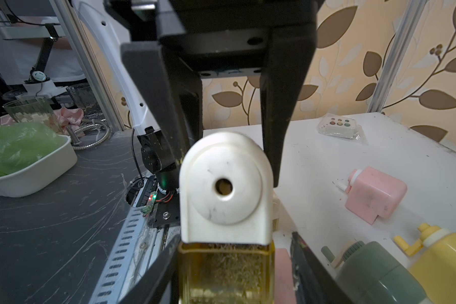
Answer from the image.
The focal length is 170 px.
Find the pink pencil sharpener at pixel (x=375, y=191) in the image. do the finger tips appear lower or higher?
Lower.
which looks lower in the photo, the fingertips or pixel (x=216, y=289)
Pixel (x=216, y=289).
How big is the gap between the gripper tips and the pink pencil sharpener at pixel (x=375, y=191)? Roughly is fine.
12 inches.
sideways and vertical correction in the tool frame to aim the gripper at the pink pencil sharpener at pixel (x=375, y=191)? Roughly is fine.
9 inches to the right and 4 inches down.
